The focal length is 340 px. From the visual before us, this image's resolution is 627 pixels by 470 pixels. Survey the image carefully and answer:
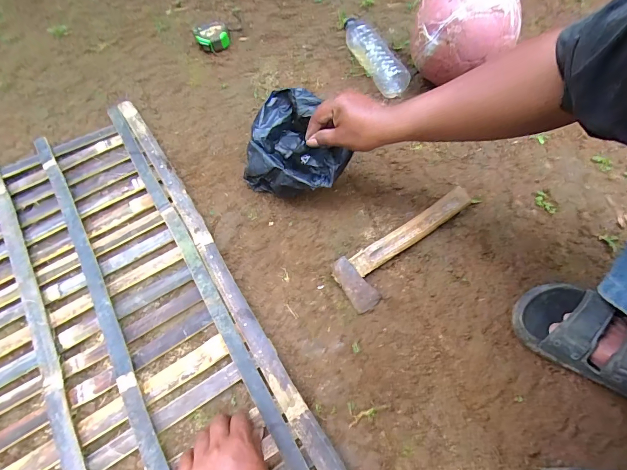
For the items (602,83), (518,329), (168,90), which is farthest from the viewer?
(168,90)

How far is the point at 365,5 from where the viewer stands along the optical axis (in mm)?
852

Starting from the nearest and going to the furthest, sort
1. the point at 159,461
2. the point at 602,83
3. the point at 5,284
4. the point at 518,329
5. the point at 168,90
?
the point at 602,83 → the point at 159,461 → the point at 518,329 → the point at 5,284 → the point at 168,90

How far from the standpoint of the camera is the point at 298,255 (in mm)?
576

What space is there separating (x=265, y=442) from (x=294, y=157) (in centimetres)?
42.5

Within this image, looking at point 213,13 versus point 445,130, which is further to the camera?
point 213,13

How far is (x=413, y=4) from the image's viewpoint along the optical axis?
840 millimetres

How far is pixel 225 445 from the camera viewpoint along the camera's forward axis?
0.372m

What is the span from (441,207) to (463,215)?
5.1 centimetres

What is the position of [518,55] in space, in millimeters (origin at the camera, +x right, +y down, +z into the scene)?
(227, -199, 372)

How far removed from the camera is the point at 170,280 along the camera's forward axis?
555 millimetres

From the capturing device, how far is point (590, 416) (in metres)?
0.454

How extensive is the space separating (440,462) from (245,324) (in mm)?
318

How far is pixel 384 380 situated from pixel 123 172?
24.12 inches

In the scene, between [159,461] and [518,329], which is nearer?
[159,461]

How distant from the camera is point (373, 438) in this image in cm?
44.7

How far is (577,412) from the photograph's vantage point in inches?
18.06

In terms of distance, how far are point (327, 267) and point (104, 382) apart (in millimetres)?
370

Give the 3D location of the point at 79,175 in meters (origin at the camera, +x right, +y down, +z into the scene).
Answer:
(-0.470, -0.119, 0.675)

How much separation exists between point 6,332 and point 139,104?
0.524 m

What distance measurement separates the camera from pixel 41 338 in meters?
0.507

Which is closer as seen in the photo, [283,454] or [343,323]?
[283,454]

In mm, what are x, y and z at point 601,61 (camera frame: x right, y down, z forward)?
(252, -152, 293)
